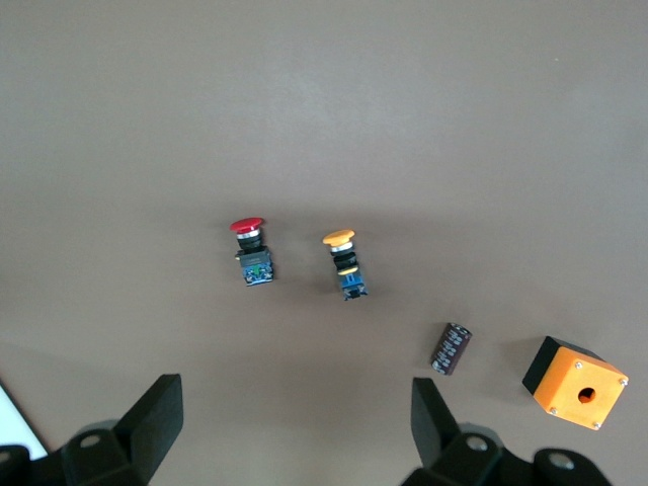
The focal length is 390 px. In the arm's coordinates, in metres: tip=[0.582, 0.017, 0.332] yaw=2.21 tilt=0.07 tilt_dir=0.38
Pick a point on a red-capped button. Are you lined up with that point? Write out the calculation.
Red-capped button: at (246, 225)
Spot straight below the gripper: (319, 243)
Offset right in the picture ≈ -0.085 m
Offset up in the picture ≈ 0.028 m
Picture right, in the arm's axes = (cos(yaw), sin(yaw)) = (cos(2.21), sin(2.21)) = (-0.597, 0.803)
Picture up, in the arm's axes = (-sin(yaw), cos(yaw)) = (-0.803, -0.597)
Move = offset right × picture right + offset up × picture up = -0.085 × (-0.597, 0.803) + 0.028 × (-0.803, -0.597) = (0.028, -0.085) m
New position = tip + move = (0.582, 0.017) + (0.028, -0.085) = (0.610, -0.068) m
Length of the move = √(0.028² + (-0.085)²) = 0.089 m
Lined up (within 0.02 m)? 0.089 ≥ 0.02, so no
